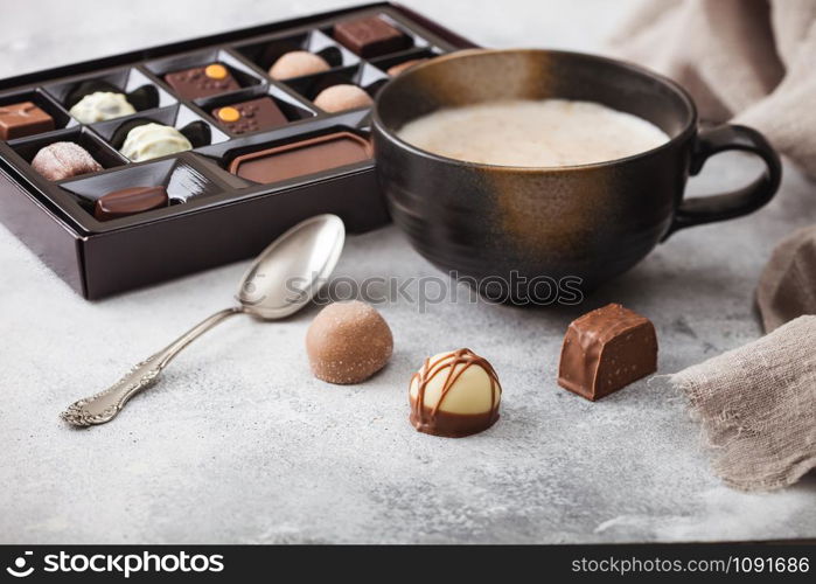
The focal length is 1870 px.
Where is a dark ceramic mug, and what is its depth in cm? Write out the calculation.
Pixel: (551, 197)
Opposite edges: (379, 169), (779, 180)
Size in pixels = sqrt((779 - 379)**2 + (180 - 169)**2) = 400 px
Real size ~ 13.3 cm
Distance = focal length * real size / size in pixels = 1870 * 13.3 / 400 = 62.2 cm
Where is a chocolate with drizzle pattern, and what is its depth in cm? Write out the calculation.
Pixel: (447, 418)
Opposite edges: (431, 433), (475, 354)
Size in pixels = sqrt((475 - 431)**2 + (433 - 354)**2) = 90 px
Real size ~ 2.9 cm
Distance = focal length * real size / size in pixels = 1870 * 2.9 / 90 = 60.3 cm
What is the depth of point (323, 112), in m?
0.726
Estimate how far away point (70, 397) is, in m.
0.604
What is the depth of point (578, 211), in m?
0.610
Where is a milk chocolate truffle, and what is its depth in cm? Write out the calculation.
Pixel: (607, 352)
Opposite edges: (558, 382), (651, 324)
Size in pixels = sqrt((651 - 558)**2 + (382 - 324)**2) = 110 px
Real size ~ 3.6 cm
Distance = focal length * real size / size in pixels = 1870 * 3.6 / 110 = 61.2 cm
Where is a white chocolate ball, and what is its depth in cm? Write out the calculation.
Pixel: (462, 386)
Opposite edges: (415, 375), (500, 396)
Size in pixels = sqrt((500 - 415)**2 + (396 - 375)**2) = 88 px
Real size ~ 2.8 cm
Distance = focal length * real size / size in pixels = 1870 * 2.8 / 88 = 59.5 cm
